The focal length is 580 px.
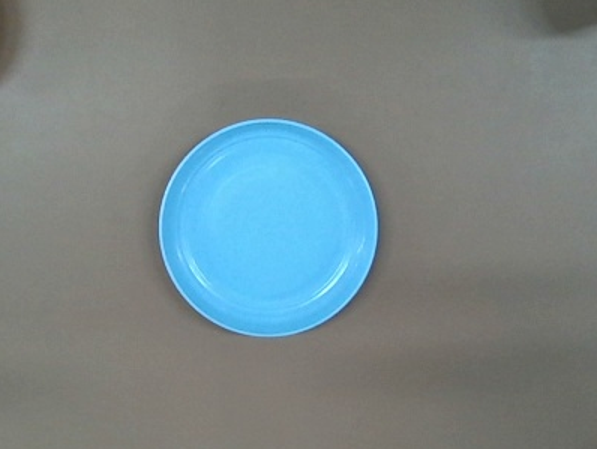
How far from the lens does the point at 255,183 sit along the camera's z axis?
54.2 cm

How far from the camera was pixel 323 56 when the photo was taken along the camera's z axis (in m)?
0.537

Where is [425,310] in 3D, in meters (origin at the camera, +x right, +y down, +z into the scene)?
(0.122, 0.084, 0.566)

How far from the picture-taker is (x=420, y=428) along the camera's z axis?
0.578 meters

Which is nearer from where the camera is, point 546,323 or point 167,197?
point 167,197

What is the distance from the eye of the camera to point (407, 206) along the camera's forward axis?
555mm

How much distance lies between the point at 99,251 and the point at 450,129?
0.347m

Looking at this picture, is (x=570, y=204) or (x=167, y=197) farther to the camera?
(x=570, y=204)

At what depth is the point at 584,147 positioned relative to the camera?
55.6 centimetres

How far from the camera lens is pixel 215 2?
20.74 inches

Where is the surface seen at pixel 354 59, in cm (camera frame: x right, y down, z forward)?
(4.9, -14.6, 53.8)

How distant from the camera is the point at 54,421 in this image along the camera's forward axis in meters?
0.560

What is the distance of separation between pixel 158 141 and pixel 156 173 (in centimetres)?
2.9

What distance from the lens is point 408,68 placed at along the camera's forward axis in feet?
1.776

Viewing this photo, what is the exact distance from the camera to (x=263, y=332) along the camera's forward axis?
1.775 ft

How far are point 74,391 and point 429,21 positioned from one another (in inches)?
19.08

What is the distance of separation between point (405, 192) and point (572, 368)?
0.802 ft

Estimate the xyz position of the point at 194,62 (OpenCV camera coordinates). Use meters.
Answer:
(-0.094, -0.145, 0.531)

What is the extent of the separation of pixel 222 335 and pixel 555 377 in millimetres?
334

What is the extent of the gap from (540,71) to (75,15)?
1.375 feet
